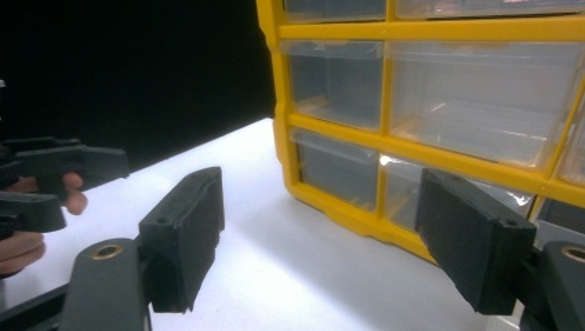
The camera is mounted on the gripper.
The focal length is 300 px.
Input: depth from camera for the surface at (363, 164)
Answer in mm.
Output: 308
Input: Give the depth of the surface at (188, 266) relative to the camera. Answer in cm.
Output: 7.0
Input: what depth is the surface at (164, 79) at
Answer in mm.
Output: 521
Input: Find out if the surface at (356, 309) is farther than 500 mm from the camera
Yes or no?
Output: no
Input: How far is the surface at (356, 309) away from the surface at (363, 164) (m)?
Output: 0.136
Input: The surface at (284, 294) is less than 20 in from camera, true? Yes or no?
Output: yes
